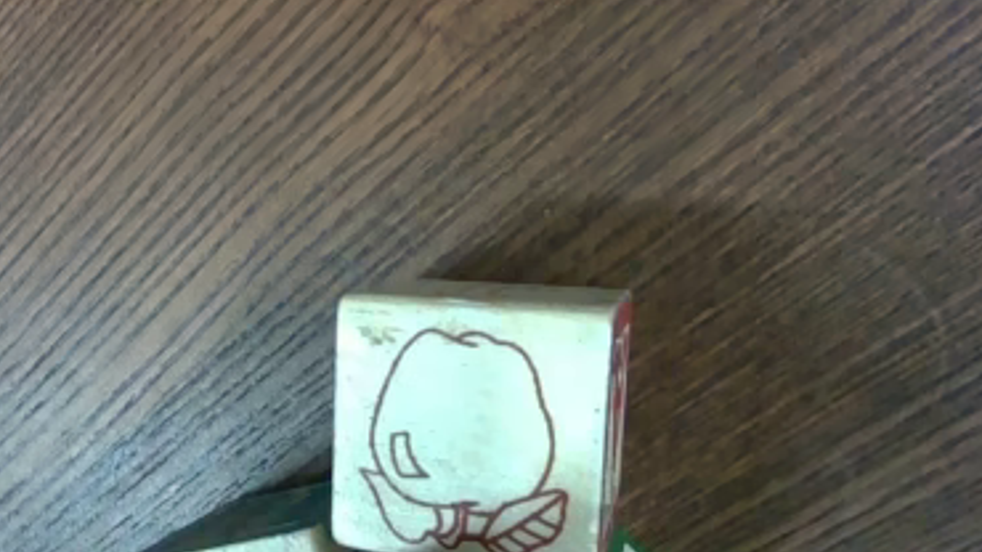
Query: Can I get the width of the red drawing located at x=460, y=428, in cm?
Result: Approximately 2.0 centimeters
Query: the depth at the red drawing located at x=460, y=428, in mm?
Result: Approximately 92 millimeters
